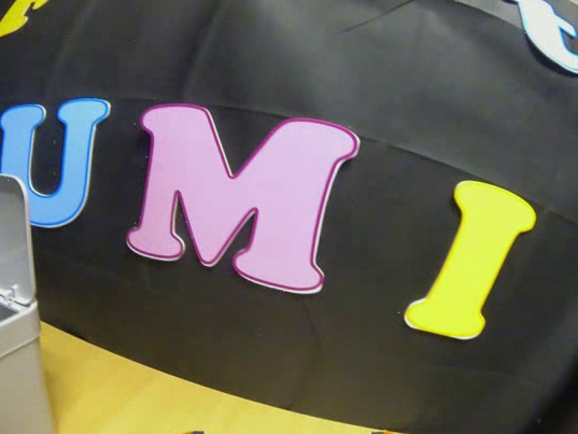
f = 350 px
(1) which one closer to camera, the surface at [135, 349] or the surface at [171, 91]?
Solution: The surface at [171, 91].
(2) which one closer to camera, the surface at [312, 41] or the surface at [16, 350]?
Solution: The surface at [16, 350].
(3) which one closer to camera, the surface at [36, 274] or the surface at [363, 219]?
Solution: The surface at [363, 219].
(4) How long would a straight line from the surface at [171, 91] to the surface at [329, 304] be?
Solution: 48.7 centimetres.
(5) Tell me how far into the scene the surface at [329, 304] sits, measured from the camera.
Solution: 54.5 centimetres.
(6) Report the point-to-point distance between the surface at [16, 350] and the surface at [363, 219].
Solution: 53.6 centimetres.
